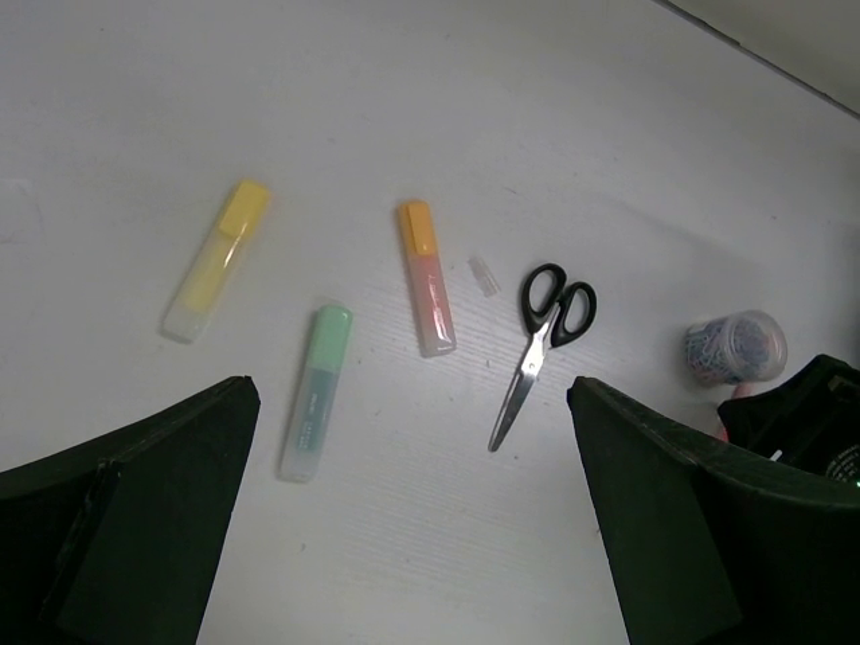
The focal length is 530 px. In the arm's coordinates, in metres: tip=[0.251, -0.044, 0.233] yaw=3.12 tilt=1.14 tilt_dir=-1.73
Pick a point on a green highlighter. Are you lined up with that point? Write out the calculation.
Green highlighter: at (316, 391)
Spot straight below the gripper: (332, 428)
Error right in the image ≈ -0.012 m
Error up in the image ≈ 0.023 m
Image right, in the arm's axes = (cos(yaw), sin(yaw)) = (cos(3.12), sin(3.12)) = (-1.000, 0.022)
Image up, in the arm's axes = (-sin(yaw), cos(yaw)) = (-0.022, -1.000)
Move = error right × image right + error up × image up = -0.012 × (-1.000, 0.022) + 0.023 × (-0.022, -1.000) = (0.011, -0.023) m
Goal = tip + move = (0.251, -0.044) + (0.011, -0.023) = (0.262, -0.067) m
Distance to move = √(0.011² + (-0.023)²) = 0.025 m
Lined up (within 0.02 m)? 0.025 ≥ 0.02, so no
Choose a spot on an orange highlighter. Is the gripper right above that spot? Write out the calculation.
Orange highlighter: at (427, 278)
Spot straight below the gripper: (332, 428)
Error right in the image ≈ 0.064 m
Error up in the image ≈ 0.108 m
Image right, in the arm's axes = (cos(yaw), sin(yaw)) = (cos(3.12), sin(3.12)) = (-1.000, 0.022)
Image up, in the arm's axes = (-sin(yaw), cos(yaw)) = (-0.022, -1.000)
Move = error right × image right + error up × image up = 0.064 × (-1.000, 0.022) + 0.108 × (-0.022, -1.000) = (-0.066, -0.107) m
Goal = tip + move = (0.251, -0.044) + (-0.066, -0.107) = (0.185, -0.151) m
Distance to move = √((-0.066)² + (-0.107)²) = 0.126 m
Lined up (within 0.02 m)? 0.126 ≥ 0.02, so no
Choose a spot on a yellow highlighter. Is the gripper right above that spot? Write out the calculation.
Yellow highlighter: at (215, 262)
Spot straight below the gripper: (332, 428)
Error right in the image ≈ -0.082 m
Error up in the image ≈ 0.107 m
Image right, in the arm's axes = (cos(yaw), sin(yaw)) = (cos(3.12), sin(3.12)) = (-1.000, 0.022)
Image up, in the arm's axes = (-sin(yaw), cos(yaw)) = (-0.022, -1.000)
Move = error right × image right + error up × image up = -0.082 × (-1.000, 0.022) + 0.107 × (-0.022, -1.000) = (0.080, -0.109) m
Goal = tip + move = (0.251, -0.044) + (0.080, -0.109) = (0.331, -0.153) m
Distance to move = √(0.080² + (-0.109)²) = 0.135 m
Lined up (within 0.02 m)? 0.135 ≥ 0.02, so no
